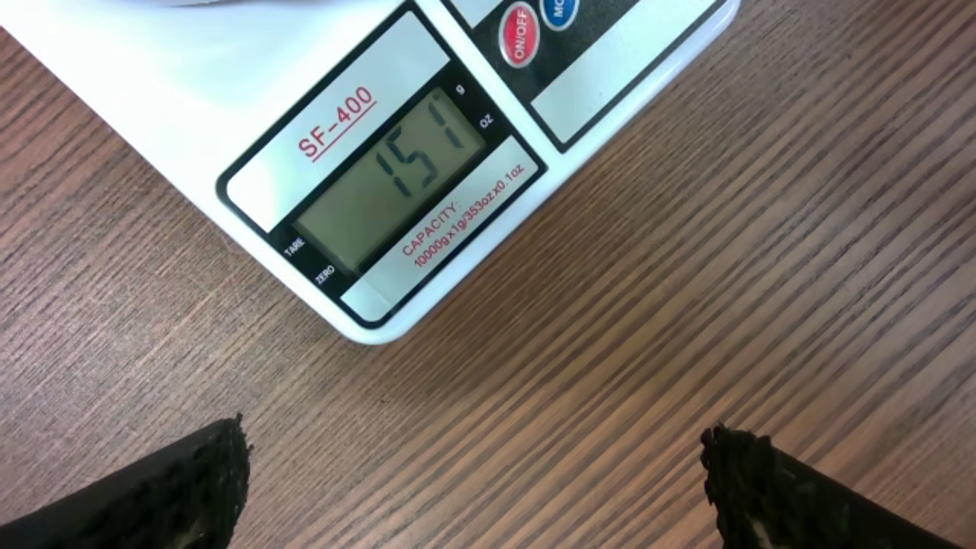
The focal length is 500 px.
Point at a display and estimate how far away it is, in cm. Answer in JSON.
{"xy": [404, 168], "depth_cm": 13.0}
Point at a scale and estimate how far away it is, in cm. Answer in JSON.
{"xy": [368, 128], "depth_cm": 12.5}
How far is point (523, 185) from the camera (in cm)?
13.8
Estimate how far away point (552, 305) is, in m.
0.163
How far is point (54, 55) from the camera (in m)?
0.110
